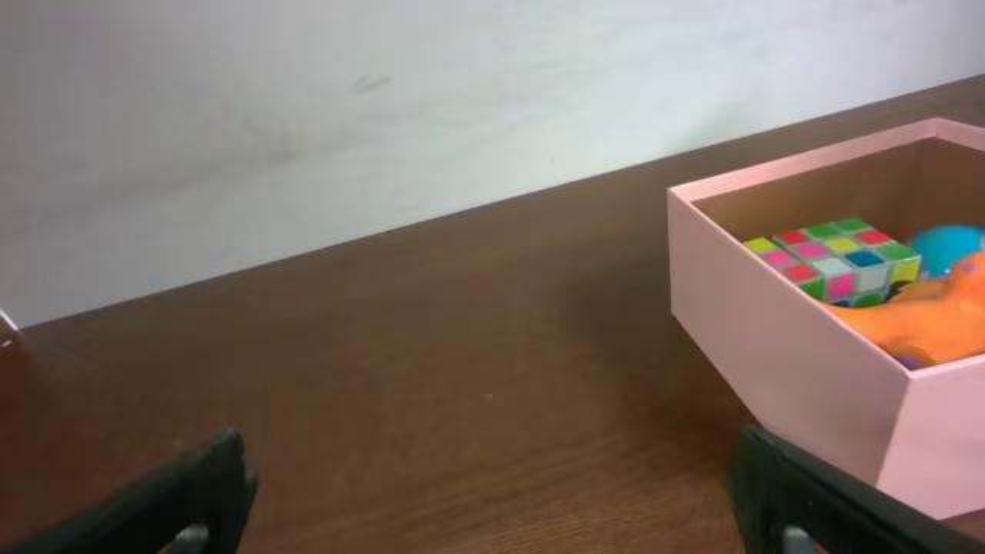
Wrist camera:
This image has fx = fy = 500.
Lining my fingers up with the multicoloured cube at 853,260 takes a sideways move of twenty-one centimetres to the right.
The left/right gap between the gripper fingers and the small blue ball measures twenty-six centimetres to the right.
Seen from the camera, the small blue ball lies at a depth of twenty-nine centimetres.
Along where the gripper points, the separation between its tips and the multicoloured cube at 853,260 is twenty centimetres.
